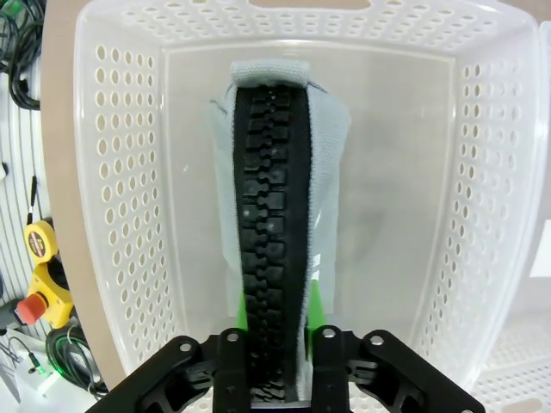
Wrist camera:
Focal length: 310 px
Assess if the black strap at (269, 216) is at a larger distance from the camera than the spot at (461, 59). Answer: No
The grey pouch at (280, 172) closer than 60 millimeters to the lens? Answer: No
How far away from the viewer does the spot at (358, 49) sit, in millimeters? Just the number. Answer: 165
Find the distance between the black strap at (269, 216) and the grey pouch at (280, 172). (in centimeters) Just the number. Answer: 1.3
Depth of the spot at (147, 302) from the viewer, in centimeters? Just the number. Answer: 18.6
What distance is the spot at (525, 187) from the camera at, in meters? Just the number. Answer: 0.114
